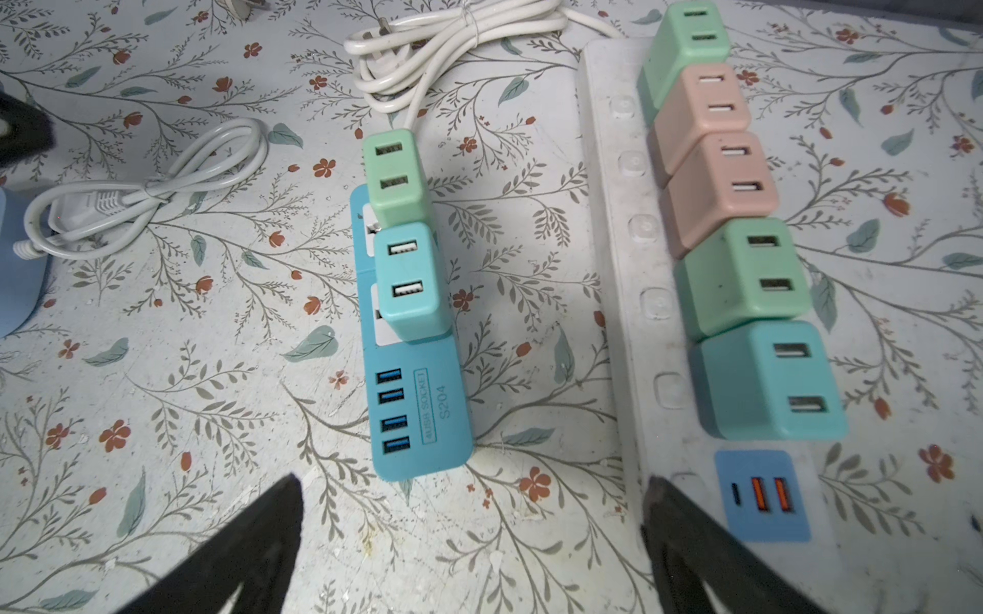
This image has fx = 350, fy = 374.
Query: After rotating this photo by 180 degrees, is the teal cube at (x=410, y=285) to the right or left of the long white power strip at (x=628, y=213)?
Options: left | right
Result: right
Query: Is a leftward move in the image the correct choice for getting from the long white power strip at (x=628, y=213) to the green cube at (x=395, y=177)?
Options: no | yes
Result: yes
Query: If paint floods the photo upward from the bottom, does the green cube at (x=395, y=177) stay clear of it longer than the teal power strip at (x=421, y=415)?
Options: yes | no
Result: yes
